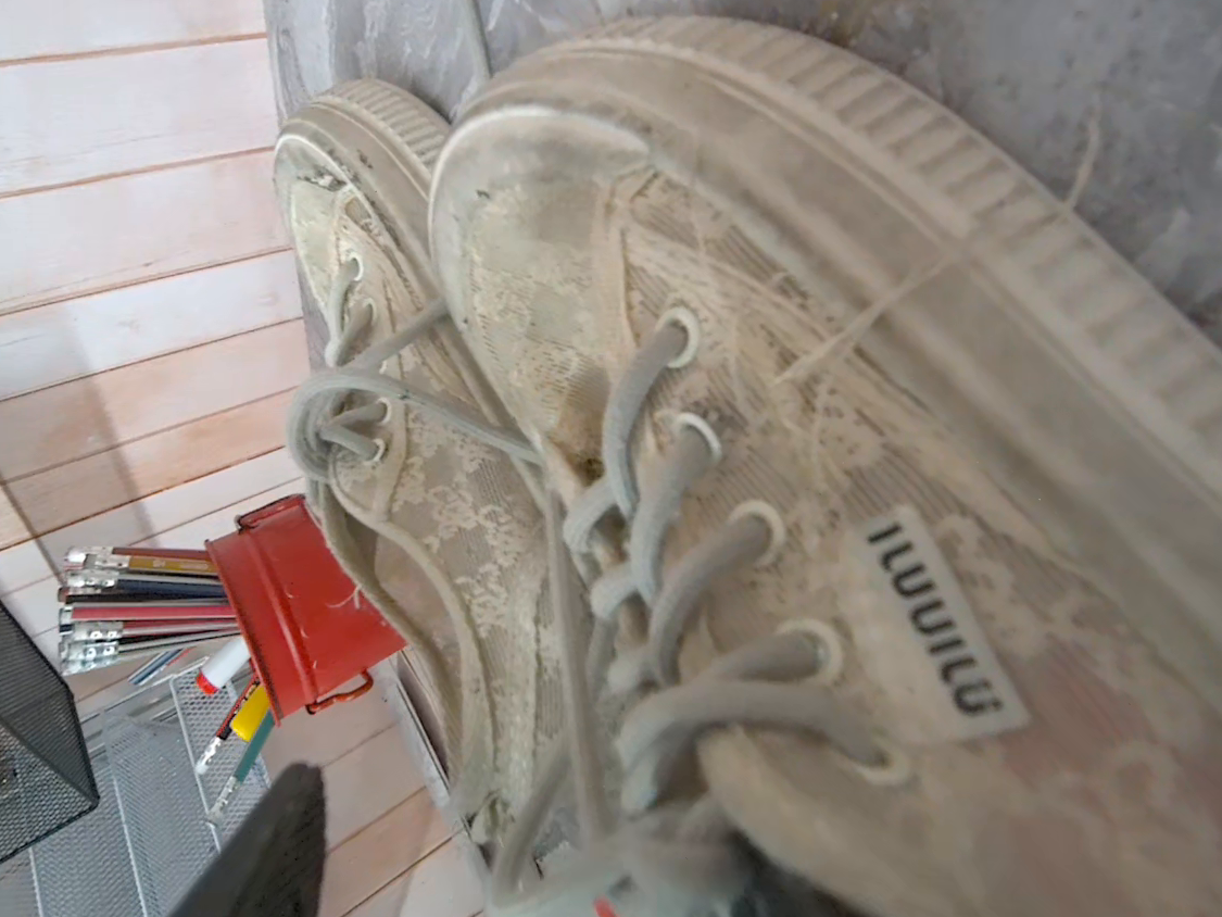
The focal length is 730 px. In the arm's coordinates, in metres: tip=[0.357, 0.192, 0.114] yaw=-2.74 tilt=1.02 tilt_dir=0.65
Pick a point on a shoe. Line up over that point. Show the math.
Shoe: pixel (1030, 640)
Going straight down, the gripper lands at: (626, 740)
Offset right in the picture ≈ 0.025 m
Offset up in the picture ≈ 0.025 m
Picture right, in the arm's axes = (cos(yaw), sin(yaw)) = (cos(-2.74), sin(-2.74)) = (-0.920, -0.391)
Picture up, in the arm's axes = (-sin(yaw), cos(yaw)) = (0.391, -0.920)
Move = offset right * picture right + offset up * picture up = 0.025 * (-0.920, -0.391) + 0.025 * (0.391, -0.920) = (-0.013, -0.033) m
Goal = tip + move = (0.357, 0.192) + (-0.013, -0.033) = (0.344, 0.159) m
Distance to move = sqrt((-0.013)^2 + (-0.033)^2) = 0.035 m
Lined up already (within 0.02 m)? 0.035 >= 0.02, so no
